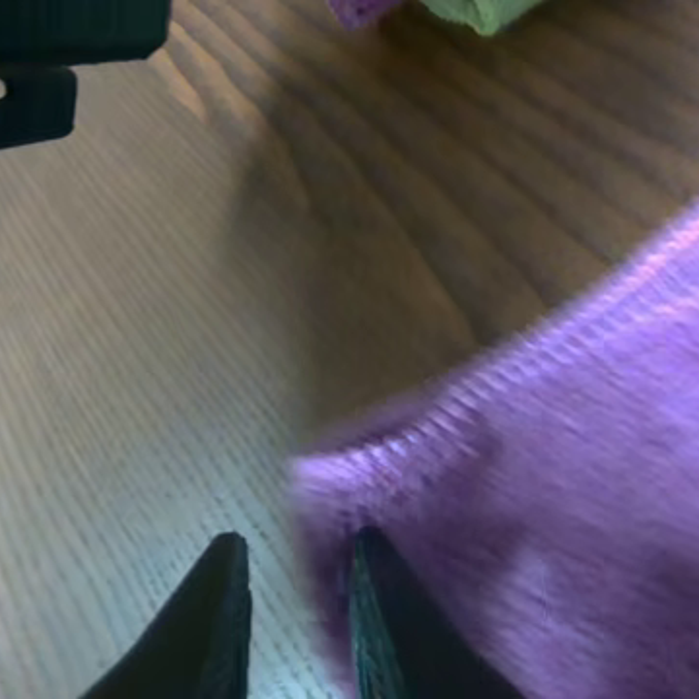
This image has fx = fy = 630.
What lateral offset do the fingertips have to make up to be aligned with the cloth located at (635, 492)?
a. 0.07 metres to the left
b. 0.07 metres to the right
b
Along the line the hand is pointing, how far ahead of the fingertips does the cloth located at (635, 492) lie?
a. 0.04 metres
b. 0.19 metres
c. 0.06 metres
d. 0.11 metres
a
